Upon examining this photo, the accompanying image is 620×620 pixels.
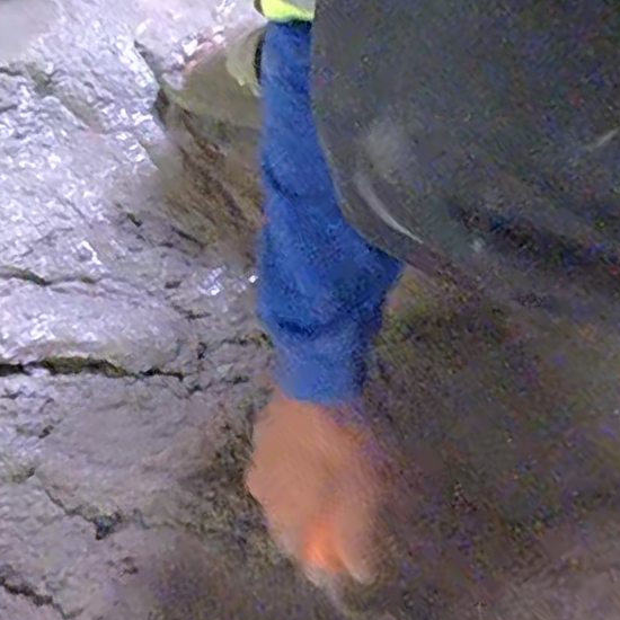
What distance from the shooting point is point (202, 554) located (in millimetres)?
511

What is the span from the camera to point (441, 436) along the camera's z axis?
0.538 metres

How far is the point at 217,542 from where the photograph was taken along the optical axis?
0.515m

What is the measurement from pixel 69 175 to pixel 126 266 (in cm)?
11.7

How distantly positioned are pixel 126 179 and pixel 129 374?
0.188 metres

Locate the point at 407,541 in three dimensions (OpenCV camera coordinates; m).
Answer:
(0.062, 0.152, 0.509)

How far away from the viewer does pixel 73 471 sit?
1.749 feet

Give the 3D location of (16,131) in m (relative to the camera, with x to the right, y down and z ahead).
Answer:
(-0.277, -0.168, 0.641)

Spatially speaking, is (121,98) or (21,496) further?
(121,98)

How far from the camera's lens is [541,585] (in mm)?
519

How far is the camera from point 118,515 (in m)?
0.523

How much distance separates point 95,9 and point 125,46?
2.52 inches

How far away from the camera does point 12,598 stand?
48.5 cm

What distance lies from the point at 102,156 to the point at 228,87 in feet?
0.445

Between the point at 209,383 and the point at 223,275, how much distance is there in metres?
0.094

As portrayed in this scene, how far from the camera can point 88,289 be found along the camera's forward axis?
582 mm

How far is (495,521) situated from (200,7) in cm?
56.0

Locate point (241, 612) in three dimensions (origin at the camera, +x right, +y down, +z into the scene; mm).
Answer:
(-47, 193, 486)

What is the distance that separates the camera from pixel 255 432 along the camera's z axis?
55.9cm
